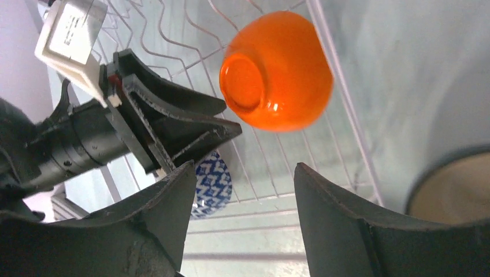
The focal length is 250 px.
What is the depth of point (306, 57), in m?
0.202
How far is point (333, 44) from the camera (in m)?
0.254
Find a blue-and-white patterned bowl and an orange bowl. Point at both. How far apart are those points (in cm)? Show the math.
Blue-and-white patterned bowl: at (213, 187), depth ≈ 31.3 cm
Orange bowl: at (276, 79), depth ≈ 20.6 cm
Offset in the image plane ≈ 12.9 cm
Depth offset = 31.3 - 20.6 = 10.7 cm
Straight-line distance = √(offset in the image plane² + depth offset²) = √(12.9² + 10.7²) = 16.8 cm
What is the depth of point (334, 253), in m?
0.082
